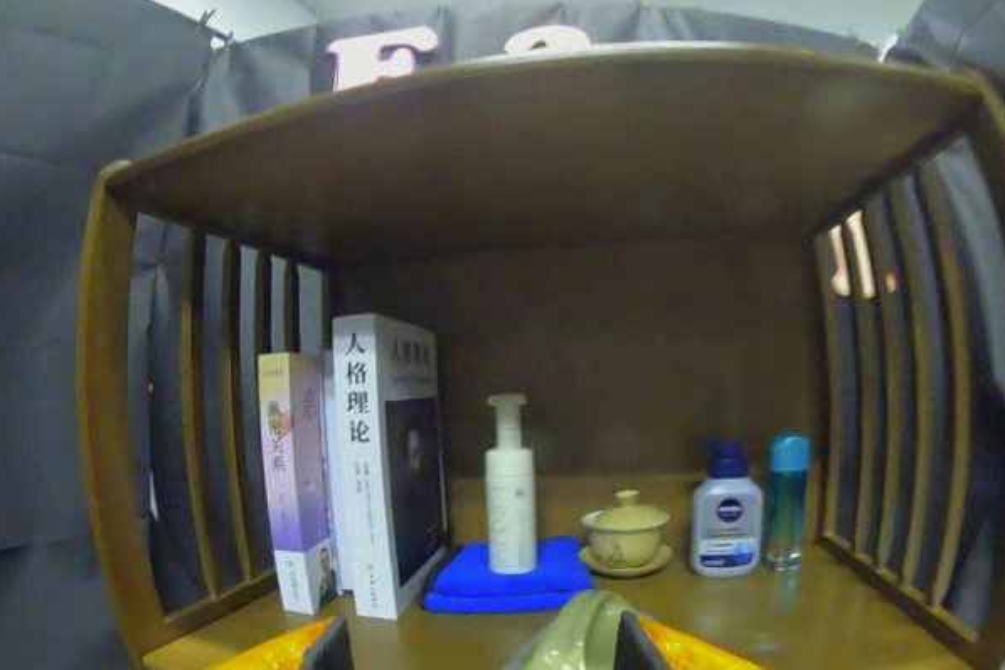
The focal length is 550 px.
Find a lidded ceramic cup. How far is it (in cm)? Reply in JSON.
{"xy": [625, 536], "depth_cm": 46.2}
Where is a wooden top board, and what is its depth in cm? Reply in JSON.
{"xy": [544, 142], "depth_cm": 31.4}
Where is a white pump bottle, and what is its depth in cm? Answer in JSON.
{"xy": [510, 490], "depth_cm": 48.1}
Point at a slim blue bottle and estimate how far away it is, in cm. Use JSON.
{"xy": [785, 502], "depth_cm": 43.9}
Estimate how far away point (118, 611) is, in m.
0.290
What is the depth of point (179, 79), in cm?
100.6
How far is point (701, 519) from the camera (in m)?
0.455
